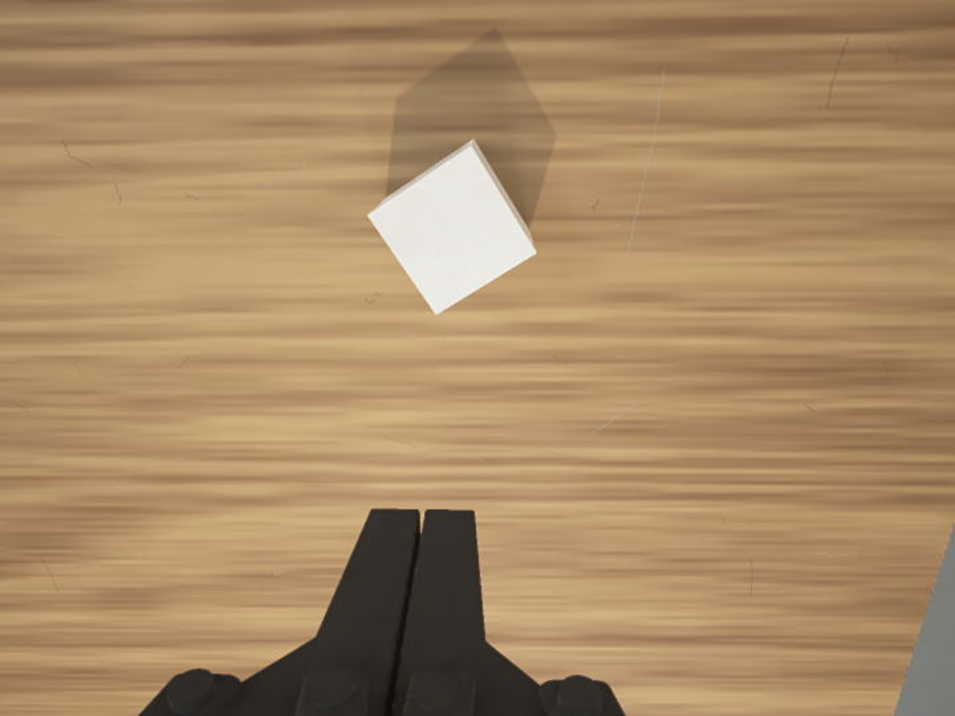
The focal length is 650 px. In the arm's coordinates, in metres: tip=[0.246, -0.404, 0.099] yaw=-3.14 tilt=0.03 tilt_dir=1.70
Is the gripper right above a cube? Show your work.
Cube: at (454, 228)
Spot straight below the gripper: (456, 325)
Gap right in the picture: about 0.001 m
Gap up in the picture: about 0.039 m
Picture right, in the arm's axes = (cos(yaw), sin(yaw)) = (cos(-3.14), sin(-3.14)) = (-1.000, -0.002)
Picture up, in the arm's axes = (-sin(yaw), cos(yaw)) = (0.002, -1.000)
Move = gap right * picture right + gap up * picture up = 0.001 * (-1.000, -0.002) + 0.039 * (0.002, -1.000) = (-0.001, -0.039) m
Target = tip + move = (0.246, -0.404) + (-0.001, -0.039) = (0.245, -0.443) m
Length of the move = sqrt((-0.001)^2 + (-0.039)^2) = 0.039 m
Lined up (within 0.02 m)? 0.039 >= 0.02, so no
